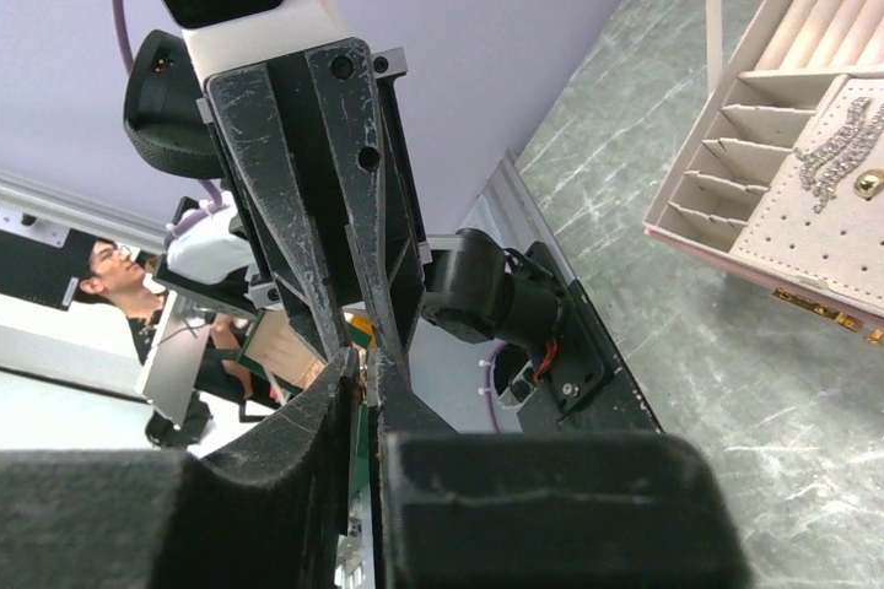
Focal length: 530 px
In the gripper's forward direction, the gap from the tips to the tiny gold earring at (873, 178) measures 10.1 cm.
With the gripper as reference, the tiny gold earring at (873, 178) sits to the right.
